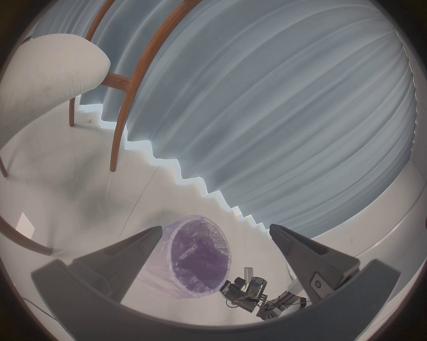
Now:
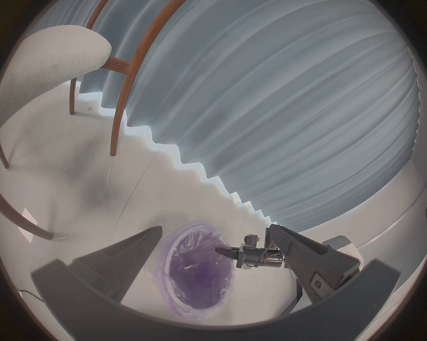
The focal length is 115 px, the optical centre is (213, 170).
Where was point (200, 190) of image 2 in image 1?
[201, 205]
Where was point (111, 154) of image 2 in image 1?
[111, 170]
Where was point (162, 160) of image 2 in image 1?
[163, 176]
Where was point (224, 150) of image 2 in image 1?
[225, 165]
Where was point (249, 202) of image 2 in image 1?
[250, 216]
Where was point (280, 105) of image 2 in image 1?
[280, 120]
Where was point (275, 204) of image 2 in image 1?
[276, 217]
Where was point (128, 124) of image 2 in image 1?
[128, 139]
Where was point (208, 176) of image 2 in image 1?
[209, 191]
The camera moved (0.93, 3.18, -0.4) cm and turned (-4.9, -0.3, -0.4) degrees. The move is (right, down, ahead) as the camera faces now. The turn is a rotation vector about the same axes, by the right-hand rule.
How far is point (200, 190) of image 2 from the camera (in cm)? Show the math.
Match in image 1: (201, 205)
Lens distortion: small
Without the rotation = (201, 205) rotated by (4.9, 0.3, 0.4) degrees = (202, 194)
Shift in y = 194 - 190 = 4 px, too small to triangulate
Depth ≈ 72.0 cm
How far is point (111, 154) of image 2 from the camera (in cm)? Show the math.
Match in image 1: (111, 170)
Lens distortion: too large to triangulate
Depth ≈ 40.2 cm
